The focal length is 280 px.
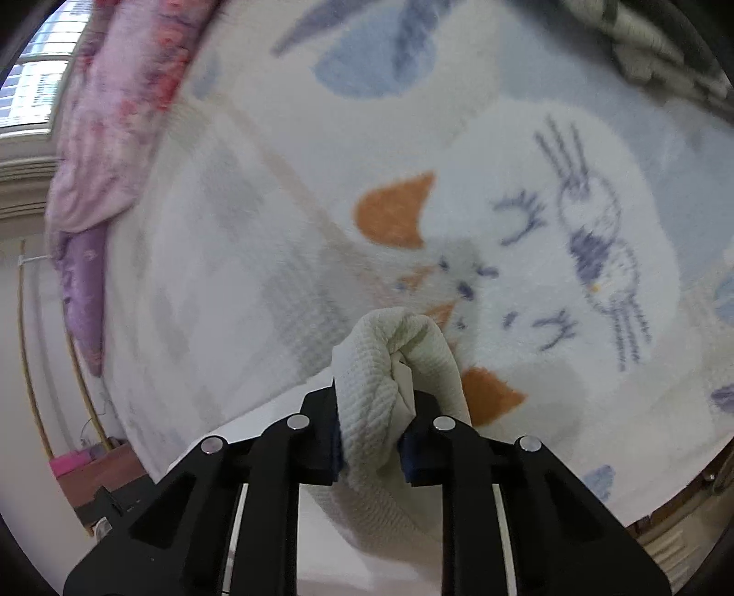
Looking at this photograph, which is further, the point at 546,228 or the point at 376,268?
the point at 376,268

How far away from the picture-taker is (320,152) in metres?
0.178

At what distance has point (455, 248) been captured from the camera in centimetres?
15.2

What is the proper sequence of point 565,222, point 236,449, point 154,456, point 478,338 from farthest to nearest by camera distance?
point 154,456 > point 478,338 > point 565,222 > point 236,449

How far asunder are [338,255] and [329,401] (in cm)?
10.7

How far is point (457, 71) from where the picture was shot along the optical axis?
0.419 ft

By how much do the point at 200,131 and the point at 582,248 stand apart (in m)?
0.355

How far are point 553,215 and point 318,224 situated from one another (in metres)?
0.148

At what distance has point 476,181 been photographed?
140 mm

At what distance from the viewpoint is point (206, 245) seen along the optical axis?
23.8cm

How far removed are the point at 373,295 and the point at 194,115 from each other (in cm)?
31.9

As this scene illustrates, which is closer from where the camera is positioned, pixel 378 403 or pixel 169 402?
pixel 378 403

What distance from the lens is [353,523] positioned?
8.6 cm

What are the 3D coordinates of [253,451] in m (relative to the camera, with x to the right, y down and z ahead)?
(-0.032, 0.043, 0.067)

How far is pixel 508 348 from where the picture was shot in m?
0.147

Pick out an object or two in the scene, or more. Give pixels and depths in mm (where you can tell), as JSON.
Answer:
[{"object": "white garment", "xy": [394, 348]}, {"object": "window", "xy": [32, 87]}, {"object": "blanket", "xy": [504, 174], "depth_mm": 132}, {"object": "quilt", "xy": [109, 137]}]

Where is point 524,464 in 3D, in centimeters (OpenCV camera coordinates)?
(4.5, 4.7, 6.1)

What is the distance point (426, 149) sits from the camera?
0.148 m
